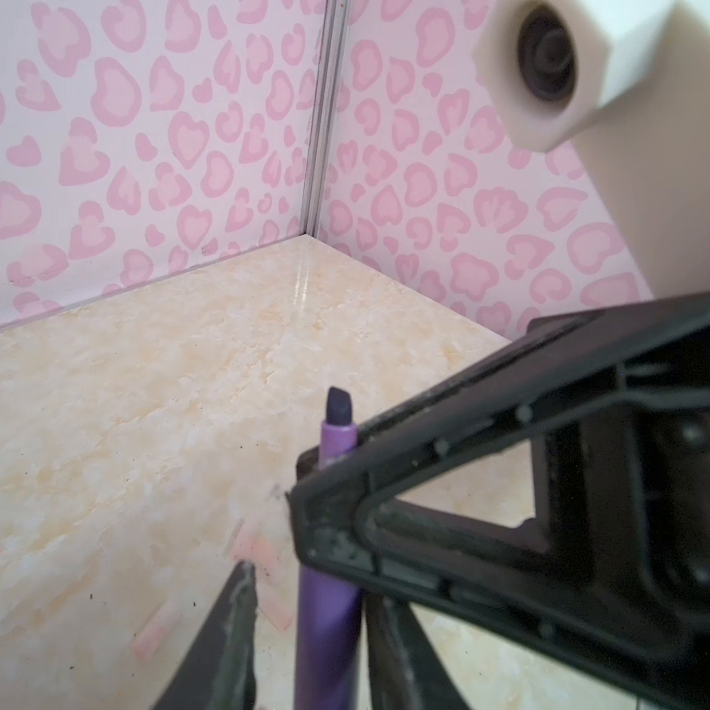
Estimate the sideways and vertical offset of the barrel at (327, 633) from the gripper's line of sight. Use mm. Format: JSON Positive means left and up.

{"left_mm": -5, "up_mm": -3}

